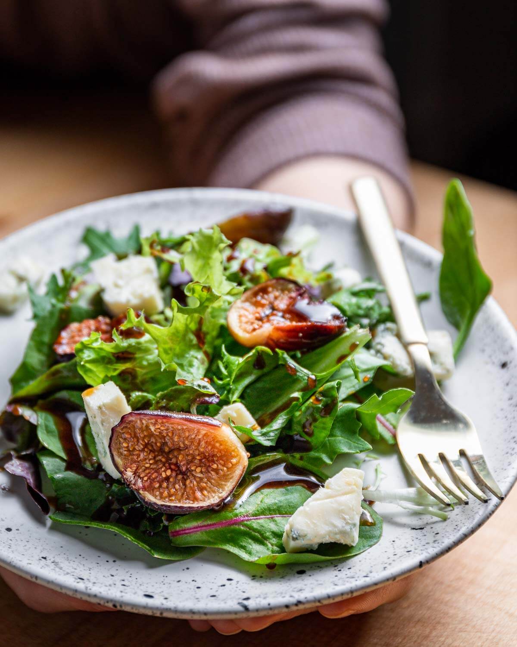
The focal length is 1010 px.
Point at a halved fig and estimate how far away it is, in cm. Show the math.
Position in the image: (178, 460)
Opposite edges: (109, 443), (242, 474)
Apparent size = √((242 - 109)² + (474 - 443)²) = 137 px
True size ≈ 4.8 cm
Depth = focal length × true size / apparent size = 1010 × 4.8 / 137 = 35.4 cm
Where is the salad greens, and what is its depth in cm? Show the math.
Position in the image: (460, 265)
Opposite edges: (456, 180), (456, 356)
Apparent size = 356 - 180 = 176 px
True size ≈ 7.5 cm
Depth = focal length × true size / apparent size = 1010 × 7.5 / 176 = 43.0 cm
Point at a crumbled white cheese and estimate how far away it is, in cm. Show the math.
Position in the image: (104, 418)
Opposite edges: (103, 384), (110, 475)
Apparent size = √((110 - 103)² + (475 - 384)²) = 91 px
True size ≈ 3.2 cm
Depth = focal length × true size / apparent size = 1010 × 3.2 / 91 = 35.5 cm
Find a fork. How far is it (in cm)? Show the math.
Position in the image: (428, 404)
Opposite edges: (361, 179), (462, 503)
Apparent size = √((462 - 361)² + (503 - 179)²) = 339 px
True size ≈ 12.6 cm
Depth = focal length × true size / apparent size = 1010 × 12.6 / 339 = 37.5 cm
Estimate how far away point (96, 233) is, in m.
0.469
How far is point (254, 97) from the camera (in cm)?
62.6
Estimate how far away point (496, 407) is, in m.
0.386
